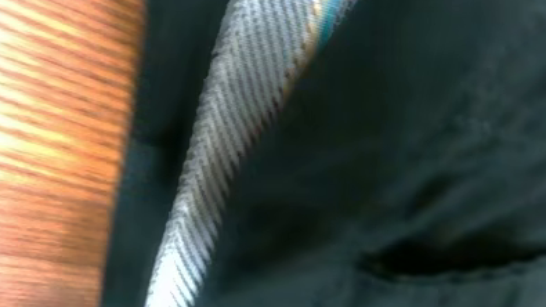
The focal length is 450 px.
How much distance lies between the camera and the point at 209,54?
100mm

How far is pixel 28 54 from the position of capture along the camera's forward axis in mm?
91

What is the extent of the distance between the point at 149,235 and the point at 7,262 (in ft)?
0.115

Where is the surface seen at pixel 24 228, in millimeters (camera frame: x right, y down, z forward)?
(-60, 18, 103)

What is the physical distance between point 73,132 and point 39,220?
2.4 centimetres

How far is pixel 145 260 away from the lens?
11.3 centimetres

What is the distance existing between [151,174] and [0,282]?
4.7 centimetres

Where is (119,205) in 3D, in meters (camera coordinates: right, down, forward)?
(-0.038, 0.013, 0.109)

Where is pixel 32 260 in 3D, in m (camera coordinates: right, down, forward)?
(-0.060, 0.027, 0.106)

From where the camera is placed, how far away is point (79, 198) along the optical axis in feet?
0.346

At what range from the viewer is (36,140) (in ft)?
0.318

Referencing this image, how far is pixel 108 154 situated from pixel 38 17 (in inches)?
1.29

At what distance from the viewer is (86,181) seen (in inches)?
4.12

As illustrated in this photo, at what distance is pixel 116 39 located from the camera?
0.097 m

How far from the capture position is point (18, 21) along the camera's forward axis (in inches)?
3.48

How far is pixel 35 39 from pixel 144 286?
0.065 metres

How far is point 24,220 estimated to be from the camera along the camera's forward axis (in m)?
0.102

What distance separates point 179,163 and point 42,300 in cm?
5.3
